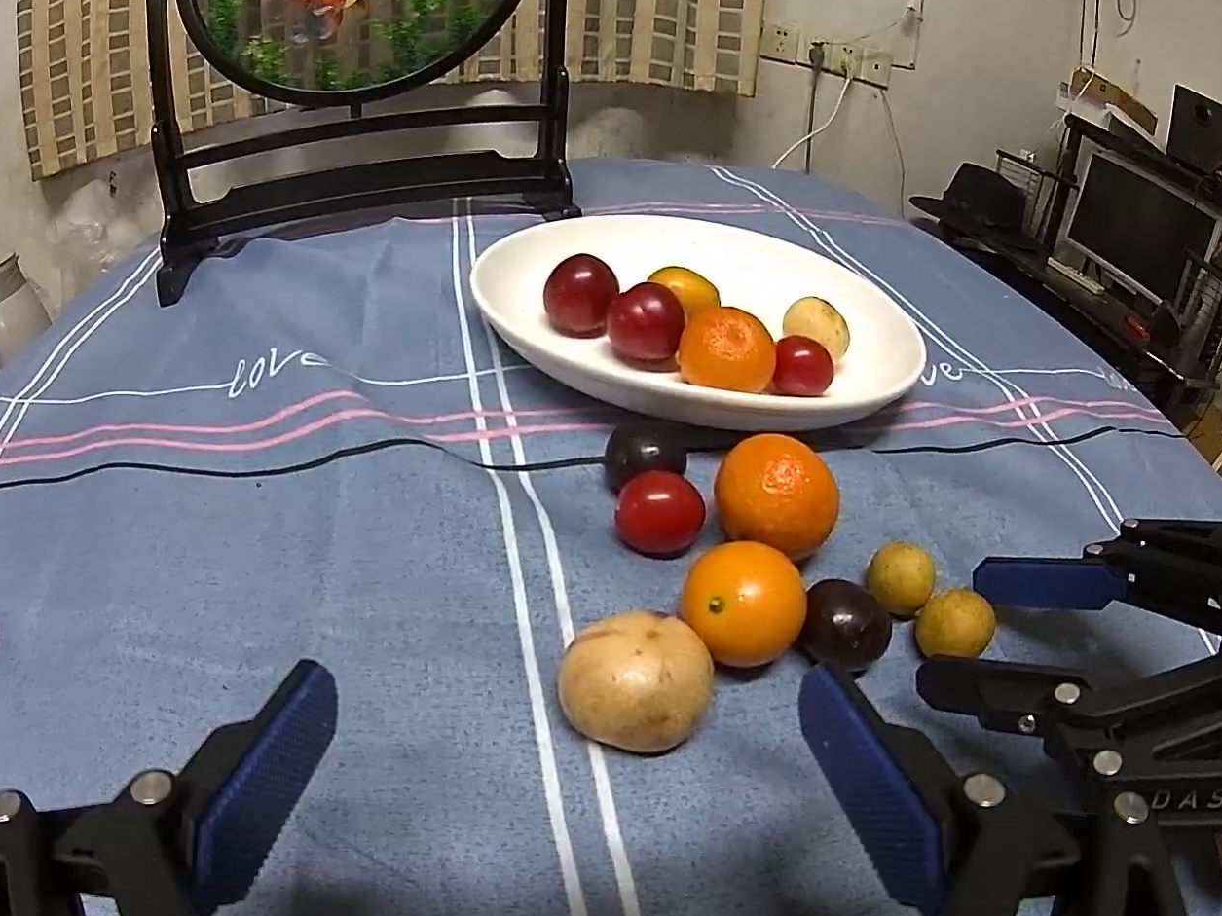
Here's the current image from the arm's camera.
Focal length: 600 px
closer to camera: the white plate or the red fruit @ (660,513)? The nearer to the camera, of the white plate and the red fruit @ (660,513), is the red fruit.
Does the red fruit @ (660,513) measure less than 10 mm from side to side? No
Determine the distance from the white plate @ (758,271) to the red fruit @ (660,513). The distance separating the white plate @ (758,271) and the red fruit @ (660,513) is roughly 267 mm.
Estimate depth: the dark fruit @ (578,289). In camera coordinates, the dark fruit @ (578,289) has a depth of 288 mm.
